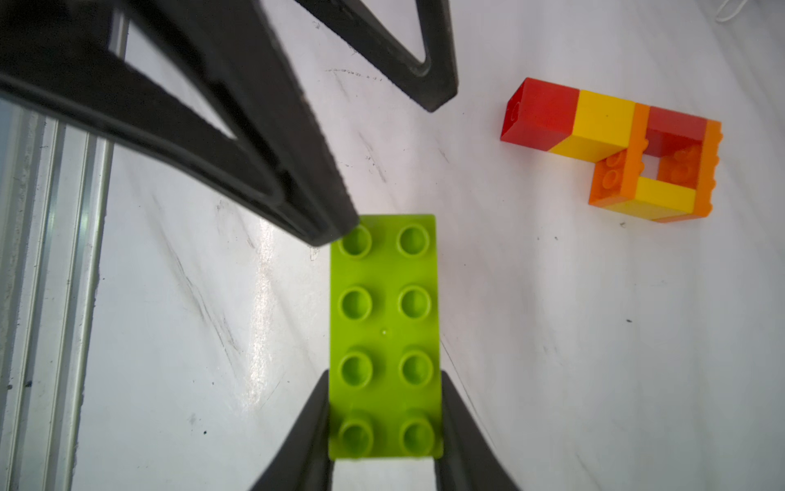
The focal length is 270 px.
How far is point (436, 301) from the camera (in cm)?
7.7
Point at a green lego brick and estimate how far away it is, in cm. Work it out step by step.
Pixel: (385, 374)
Endpoints: (330, 338), (439, 336)
Span in the image = sqrt((439 - 330)**2 + (338 - 336)**2) = 109 px
Real span ~ 3.0 cm
Depth = focal length * real span / span in the image = 270 * 3.0 / 109 = 7.4 cm
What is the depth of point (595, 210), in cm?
21.7
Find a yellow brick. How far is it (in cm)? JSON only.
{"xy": [598, 138], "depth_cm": 19.0}
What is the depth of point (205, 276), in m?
0.226
